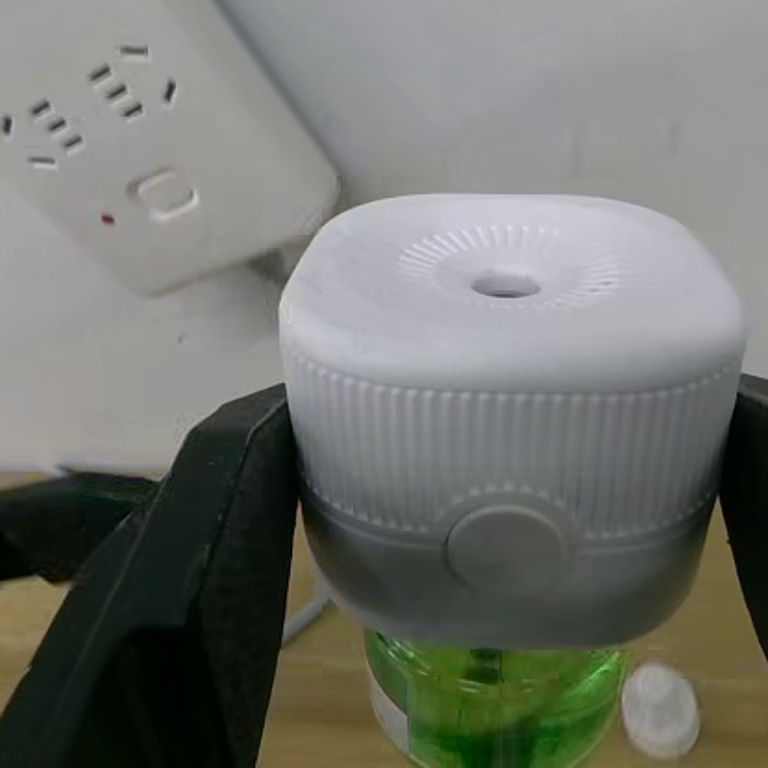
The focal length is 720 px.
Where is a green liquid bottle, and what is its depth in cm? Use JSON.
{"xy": [454, 707], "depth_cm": 9.9}
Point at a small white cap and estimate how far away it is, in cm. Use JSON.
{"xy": [659, 711], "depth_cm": 26.0}
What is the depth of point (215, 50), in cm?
20.1
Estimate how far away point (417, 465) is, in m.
0.075
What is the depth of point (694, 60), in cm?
20.8
